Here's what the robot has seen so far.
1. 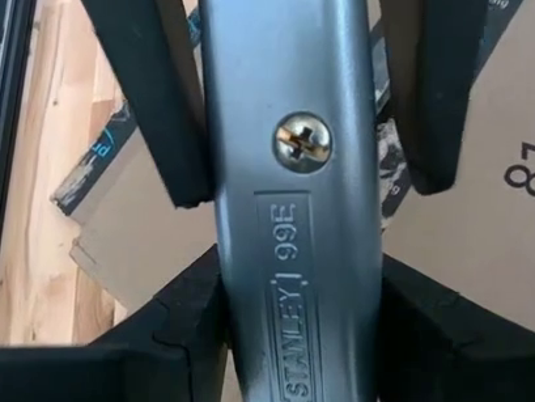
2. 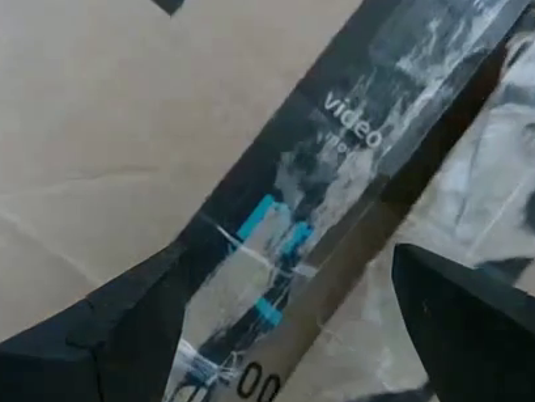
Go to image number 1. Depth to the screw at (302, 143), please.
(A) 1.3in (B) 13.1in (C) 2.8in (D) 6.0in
C
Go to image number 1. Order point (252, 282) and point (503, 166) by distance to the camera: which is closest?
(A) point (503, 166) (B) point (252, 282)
B
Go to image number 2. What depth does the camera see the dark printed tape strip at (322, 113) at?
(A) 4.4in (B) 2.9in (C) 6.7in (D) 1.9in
A
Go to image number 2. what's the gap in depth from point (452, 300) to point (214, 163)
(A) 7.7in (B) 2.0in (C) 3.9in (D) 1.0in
D
